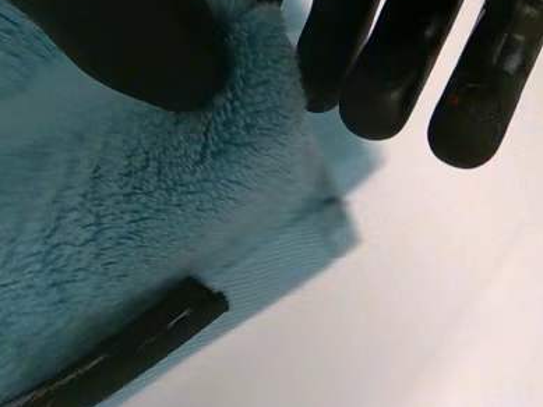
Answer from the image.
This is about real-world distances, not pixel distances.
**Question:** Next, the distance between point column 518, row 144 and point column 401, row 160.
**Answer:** ~0.159 metres

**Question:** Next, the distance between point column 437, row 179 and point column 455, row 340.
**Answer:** ~0.104 metres

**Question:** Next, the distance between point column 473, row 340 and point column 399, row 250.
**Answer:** ~0.085 metres

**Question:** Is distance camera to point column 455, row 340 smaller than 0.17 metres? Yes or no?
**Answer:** No

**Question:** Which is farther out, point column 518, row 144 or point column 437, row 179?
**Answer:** Point column 518, row 144

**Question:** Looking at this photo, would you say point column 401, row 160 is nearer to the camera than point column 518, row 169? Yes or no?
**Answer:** Yes

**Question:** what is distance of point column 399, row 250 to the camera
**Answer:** ~0.329 metres

